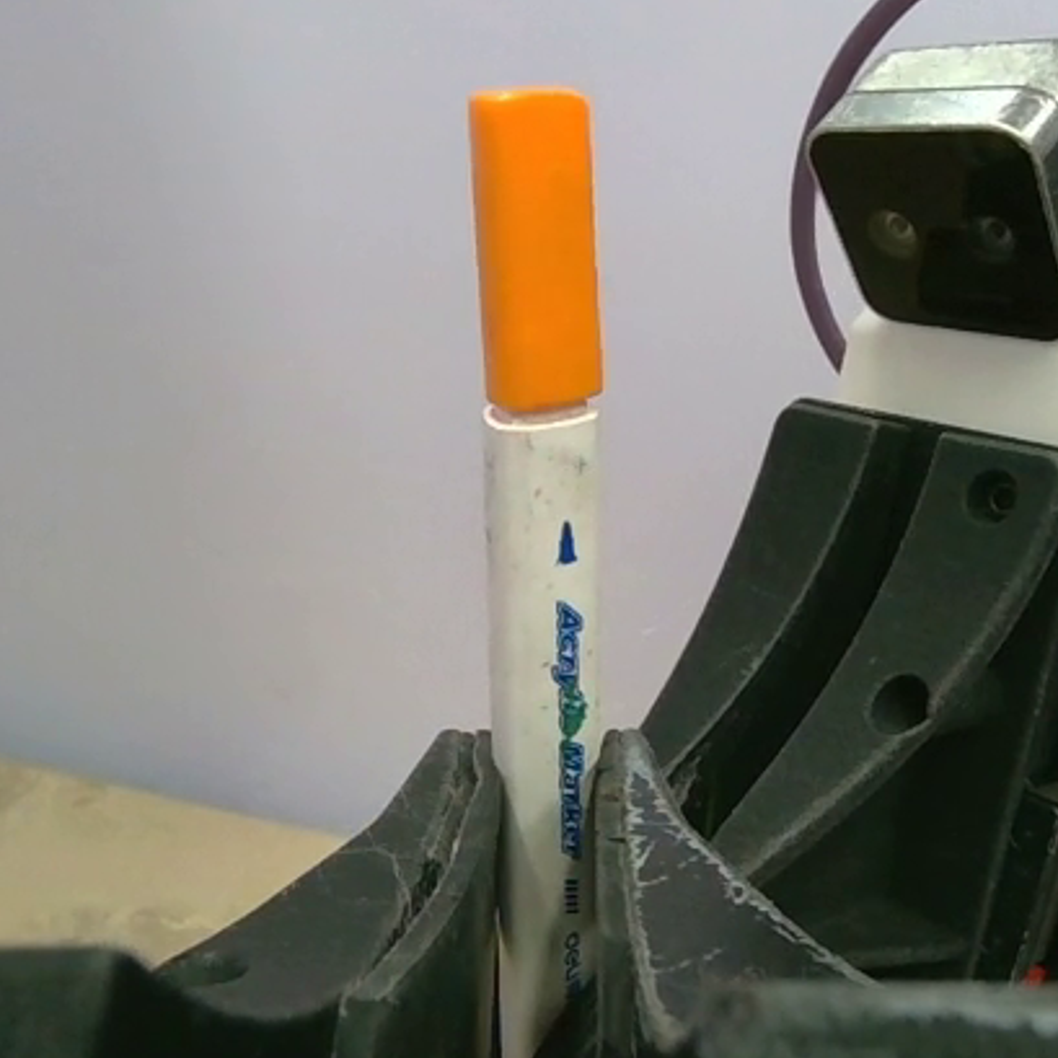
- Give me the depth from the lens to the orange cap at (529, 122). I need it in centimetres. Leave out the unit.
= 10.6
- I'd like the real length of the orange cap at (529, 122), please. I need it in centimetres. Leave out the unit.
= 3.0
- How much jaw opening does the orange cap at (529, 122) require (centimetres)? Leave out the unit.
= 1.2
